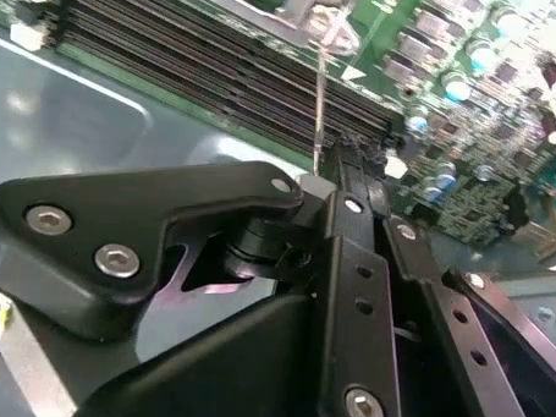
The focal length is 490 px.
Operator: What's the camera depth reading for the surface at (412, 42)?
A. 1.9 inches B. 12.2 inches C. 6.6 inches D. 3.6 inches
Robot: C
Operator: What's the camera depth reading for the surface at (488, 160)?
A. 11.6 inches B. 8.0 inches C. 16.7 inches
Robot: B
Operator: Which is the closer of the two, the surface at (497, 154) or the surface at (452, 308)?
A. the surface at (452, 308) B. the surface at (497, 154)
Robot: A
